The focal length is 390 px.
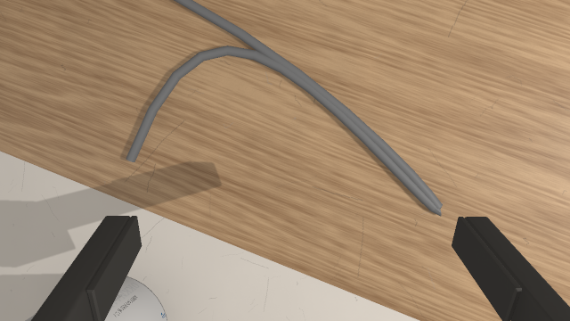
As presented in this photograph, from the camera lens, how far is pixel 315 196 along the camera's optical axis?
0.250 meters

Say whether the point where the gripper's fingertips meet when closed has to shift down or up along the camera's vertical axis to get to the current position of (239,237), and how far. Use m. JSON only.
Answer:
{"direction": "down", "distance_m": 0.026}

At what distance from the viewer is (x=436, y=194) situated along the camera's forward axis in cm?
24.1

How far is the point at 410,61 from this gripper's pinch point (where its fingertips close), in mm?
150

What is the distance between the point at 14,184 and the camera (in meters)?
0.277

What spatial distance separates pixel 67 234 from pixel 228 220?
117 millimetres

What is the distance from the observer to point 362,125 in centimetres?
23.7

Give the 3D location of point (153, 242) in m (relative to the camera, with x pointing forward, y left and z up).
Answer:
(0.267, 0.090, -0.056)

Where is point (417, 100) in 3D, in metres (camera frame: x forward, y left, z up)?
(0.238, -0.081, 0.037)

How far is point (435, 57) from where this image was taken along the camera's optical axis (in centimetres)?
23.5

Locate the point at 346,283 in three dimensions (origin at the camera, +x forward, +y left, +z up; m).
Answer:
(0.252, -0.039, -0.079)

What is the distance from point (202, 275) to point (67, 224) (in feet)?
0.338

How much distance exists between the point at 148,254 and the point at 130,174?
0.184 ft

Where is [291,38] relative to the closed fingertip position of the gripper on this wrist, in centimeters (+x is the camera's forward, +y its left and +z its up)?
(10.9, 0.1, 10.1)

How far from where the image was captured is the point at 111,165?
26.6 centimetres

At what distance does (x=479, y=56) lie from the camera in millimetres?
232

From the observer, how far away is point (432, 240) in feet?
0.797

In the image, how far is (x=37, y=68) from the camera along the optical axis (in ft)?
0.878

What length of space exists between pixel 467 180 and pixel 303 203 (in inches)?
3.99

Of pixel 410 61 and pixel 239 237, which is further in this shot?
pixel 239 237

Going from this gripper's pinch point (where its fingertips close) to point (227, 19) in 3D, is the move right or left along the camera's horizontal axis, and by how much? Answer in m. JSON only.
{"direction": "left", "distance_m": 0.042}

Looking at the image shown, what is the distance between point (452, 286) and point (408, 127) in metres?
0.103

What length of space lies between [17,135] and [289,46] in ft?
0.652
